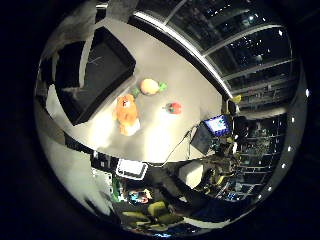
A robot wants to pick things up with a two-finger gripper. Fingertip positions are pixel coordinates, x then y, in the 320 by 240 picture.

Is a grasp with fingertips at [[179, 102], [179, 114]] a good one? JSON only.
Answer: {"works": false, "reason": "slips"}

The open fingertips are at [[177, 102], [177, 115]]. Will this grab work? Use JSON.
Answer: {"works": true}

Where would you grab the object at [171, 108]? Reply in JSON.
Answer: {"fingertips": [[175, 102], [176, 115]]}

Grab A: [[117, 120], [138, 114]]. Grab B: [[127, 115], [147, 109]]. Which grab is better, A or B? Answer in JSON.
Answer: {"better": "A", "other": "finger_hits_object"}

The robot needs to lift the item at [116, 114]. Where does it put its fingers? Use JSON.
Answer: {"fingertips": [[116, 120], [139, 114]]}

